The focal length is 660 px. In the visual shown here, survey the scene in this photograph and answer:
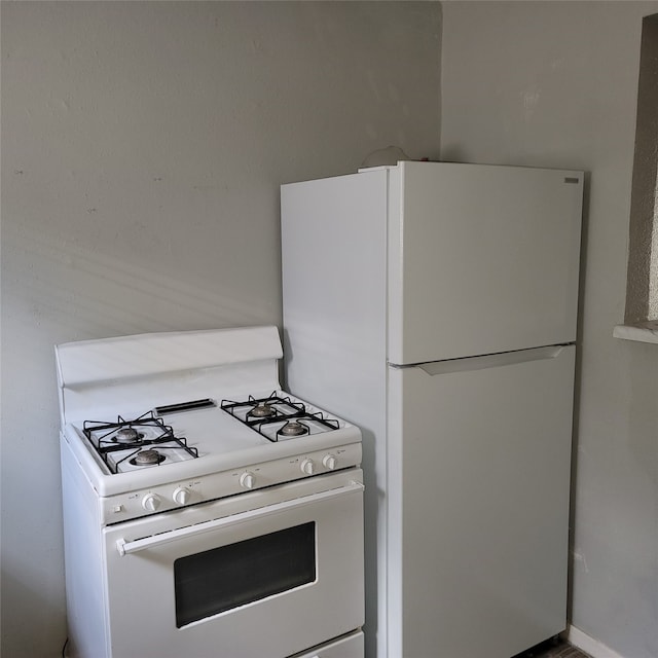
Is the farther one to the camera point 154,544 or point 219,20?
point 219,20

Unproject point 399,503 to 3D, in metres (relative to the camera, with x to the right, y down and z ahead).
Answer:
(0.20, 0.49, 1.87)

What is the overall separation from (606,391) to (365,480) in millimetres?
836

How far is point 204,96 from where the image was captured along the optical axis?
2.18m

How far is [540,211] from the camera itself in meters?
2.01

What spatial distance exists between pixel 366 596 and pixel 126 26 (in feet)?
6.25

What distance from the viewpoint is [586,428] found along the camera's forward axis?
2.23 metres

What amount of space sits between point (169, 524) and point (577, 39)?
1.91 meters

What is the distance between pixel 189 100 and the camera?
215 centimetres

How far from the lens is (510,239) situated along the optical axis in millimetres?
1961

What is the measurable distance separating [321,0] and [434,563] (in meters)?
1.92

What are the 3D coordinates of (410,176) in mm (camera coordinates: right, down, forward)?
(215, -403, 1753)

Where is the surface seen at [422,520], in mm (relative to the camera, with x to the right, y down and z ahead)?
(267, 550, 1907)

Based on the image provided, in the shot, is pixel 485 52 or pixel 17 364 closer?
pixel 17 364

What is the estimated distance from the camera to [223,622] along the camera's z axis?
1.72 metres

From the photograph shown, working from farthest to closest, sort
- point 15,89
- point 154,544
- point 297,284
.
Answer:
point 297,284 > point 15,89 > point 154,544

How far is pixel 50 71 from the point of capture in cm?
192

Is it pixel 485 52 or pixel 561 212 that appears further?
pixel 485 52

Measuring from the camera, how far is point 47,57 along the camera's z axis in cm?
191

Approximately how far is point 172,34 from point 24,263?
85 centimetres

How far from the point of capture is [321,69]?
2396 mm

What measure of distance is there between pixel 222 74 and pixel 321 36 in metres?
0.42

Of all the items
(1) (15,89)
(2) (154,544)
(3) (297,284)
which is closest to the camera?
(2) (154,544)
